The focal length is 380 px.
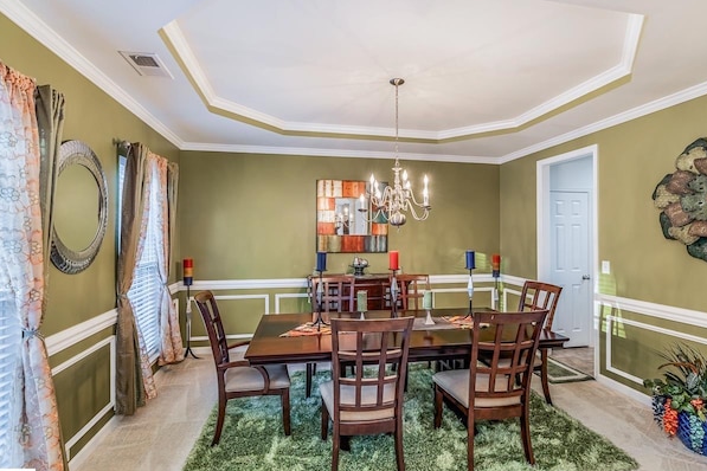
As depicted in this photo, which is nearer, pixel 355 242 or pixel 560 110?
pixel 560 110

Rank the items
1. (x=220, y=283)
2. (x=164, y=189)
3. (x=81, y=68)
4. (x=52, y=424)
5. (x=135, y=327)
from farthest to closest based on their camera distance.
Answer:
(x=220, y=283)
(x=164, y=189)
(x=135, y=327)
(x=81, y=68)
(x=52, y=424)

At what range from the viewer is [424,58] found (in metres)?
2.66

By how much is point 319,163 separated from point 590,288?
3.79 metres

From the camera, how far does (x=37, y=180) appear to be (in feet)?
5.95

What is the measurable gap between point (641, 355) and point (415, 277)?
2.05 meters

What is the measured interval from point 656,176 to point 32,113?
4.24 meters

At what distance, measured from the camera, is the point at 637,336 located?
3.32 m

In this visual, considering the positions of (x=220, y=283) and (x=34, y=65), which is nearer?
(x=34, y=65)

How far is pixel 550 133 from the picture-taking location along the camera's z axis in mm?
4083

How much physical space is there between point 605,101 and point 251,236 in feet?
12.9

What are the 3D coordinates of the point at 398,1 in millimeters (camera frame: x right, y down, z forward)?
(238, -1231, 2006)

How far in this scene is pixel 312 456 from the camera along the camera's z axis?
2.46 meters

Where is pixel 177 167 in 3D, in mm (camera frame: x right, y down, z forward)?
(-1976, -765, 4333)

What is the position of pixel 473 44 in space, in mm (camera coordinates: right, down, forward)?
(772, -1232, 2447)

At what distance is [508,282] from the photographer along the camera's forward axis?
5201mm

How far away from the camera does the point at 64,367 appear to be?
2.29 metres

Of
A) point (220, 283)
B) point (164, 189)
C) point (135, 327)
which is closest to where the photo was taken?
point (135, 327)

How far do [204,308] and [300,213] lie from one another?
2.56 metres

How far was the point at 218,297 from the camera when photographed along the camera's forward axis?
476 cm

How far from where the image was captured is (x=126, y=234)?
118 inches

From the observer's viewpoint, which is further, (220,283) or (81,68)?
(220,283)

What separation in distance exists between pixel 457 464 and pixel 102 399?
2.47m
